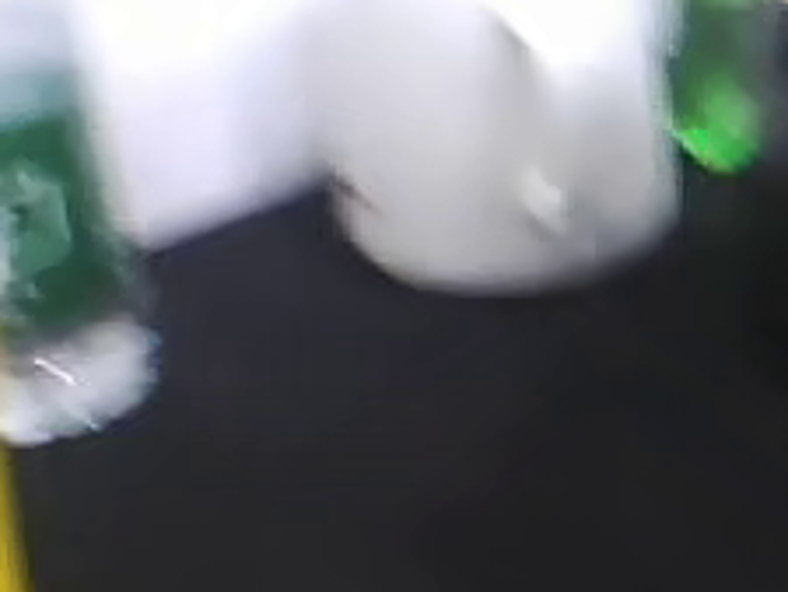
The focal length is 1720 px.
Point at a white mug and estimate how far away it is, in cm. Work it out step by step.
Pixel: (492, 117)
Edge pixels: (321, 103), (655, 65)
Apparent span = √((655 − 321)² + (103 − 65)²) = 336 px
Actual span ≈ 8.9 cm
Depth = focal length × actual span ÷ apparent span = 1720 × 8.9 ÷ 336 = 45.6 cm
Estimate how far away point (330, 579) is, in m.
0.338
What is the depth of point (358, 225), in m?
0.471
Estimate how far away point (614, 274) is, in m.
0.444
